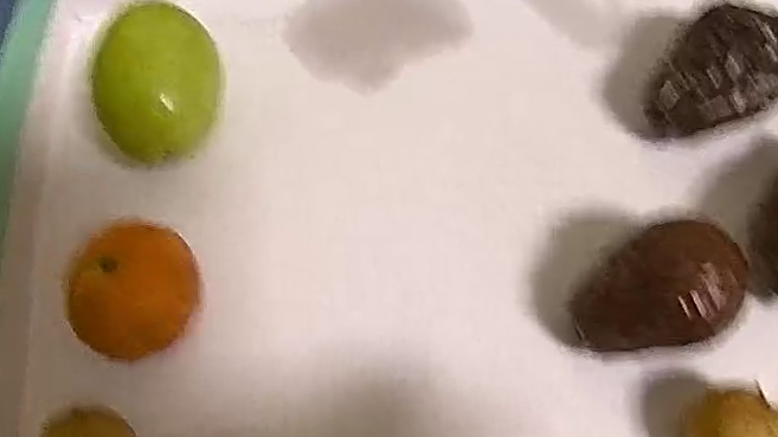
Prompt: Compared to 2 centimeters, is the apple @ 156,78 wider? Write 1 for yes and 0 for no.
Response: 1

